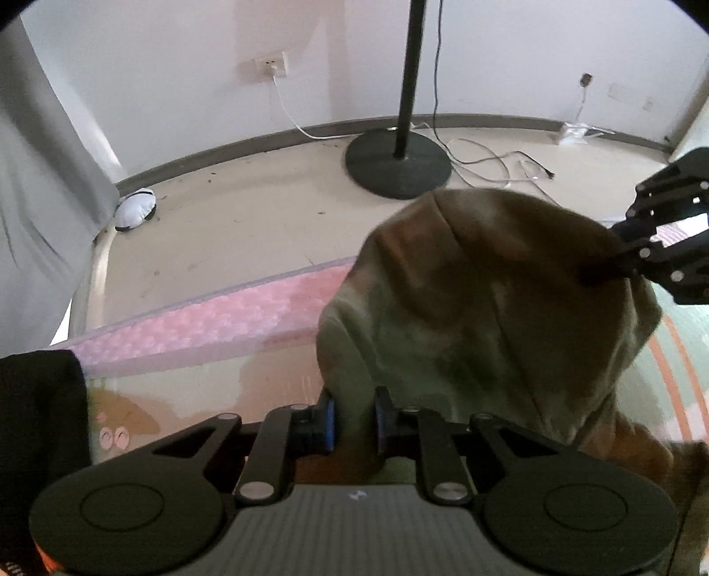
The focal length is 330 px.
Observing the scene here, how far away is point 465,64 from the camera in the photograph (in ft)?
2.700

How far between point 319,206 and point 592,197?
977mm

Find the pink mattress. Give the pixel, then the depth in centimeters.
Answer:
[212,319], 26.0 centimeters

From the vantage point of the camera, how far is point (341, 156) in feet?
3.114

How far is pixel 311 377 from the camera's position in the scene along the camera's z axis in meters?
0.238

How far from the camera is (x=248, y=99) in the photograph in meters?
0.802

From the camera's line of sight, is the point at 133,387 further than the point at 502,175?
No

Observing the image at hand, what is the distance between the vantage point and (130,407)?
217mm

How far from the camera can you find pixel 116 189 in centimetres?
80.3

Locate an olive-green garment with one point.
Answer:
[482, 301]

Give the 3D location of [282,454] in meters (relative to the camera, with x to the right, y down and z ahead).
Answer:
(-0.017, 0.033, 0.069)

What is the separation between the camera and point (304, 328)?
0.844ft

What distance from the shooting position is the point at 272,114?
0.871 meters

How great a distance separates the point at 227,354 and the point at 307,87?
0.905 metres

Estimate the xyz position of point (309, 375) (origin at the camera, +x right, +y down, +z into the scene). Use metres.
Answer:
(-0.035, 0.047, 0.239)

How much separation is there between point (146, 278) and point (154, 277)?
0.027 m

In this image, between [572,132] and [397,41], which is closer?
[397,41]

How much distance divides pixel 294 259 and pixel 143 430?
617 mm

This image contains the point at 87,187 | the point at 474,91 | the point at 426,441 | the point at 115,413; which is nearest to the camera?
the point at 426,441
